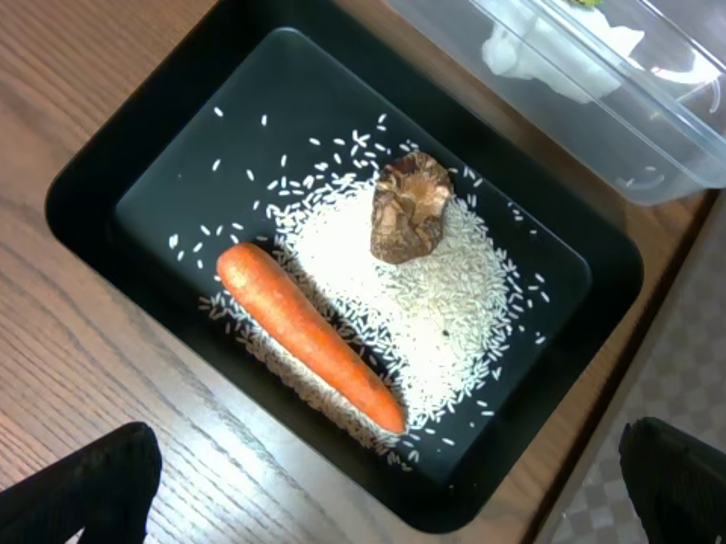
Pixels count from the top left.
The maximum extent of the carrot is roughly 14 centimeters.
